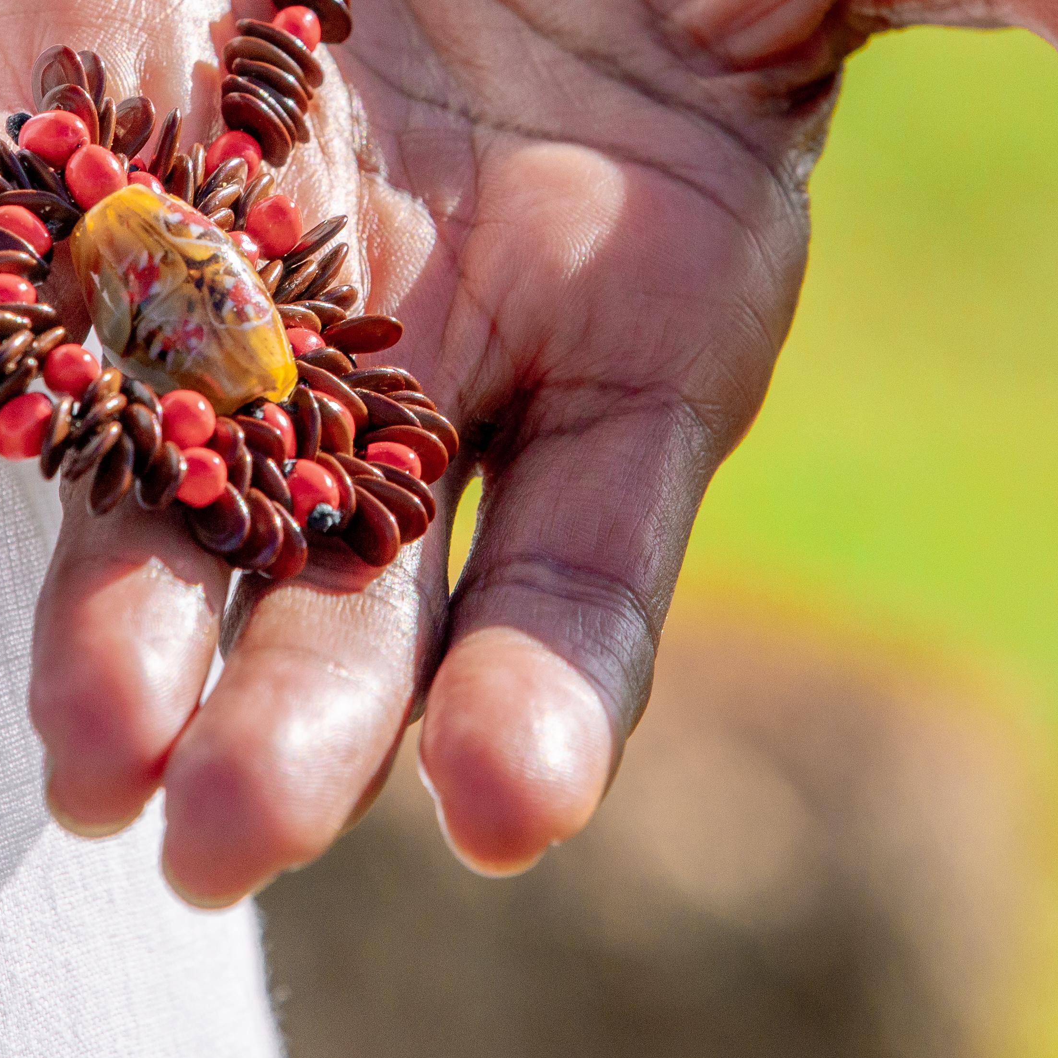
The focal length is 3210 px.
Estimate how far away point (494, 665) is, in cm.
28.0
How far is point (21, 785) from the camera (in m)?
0.297
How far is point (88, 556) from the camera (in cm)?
27.8
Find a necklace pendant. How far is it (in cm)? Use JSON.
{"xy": [179, 300], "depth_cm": 30.2}
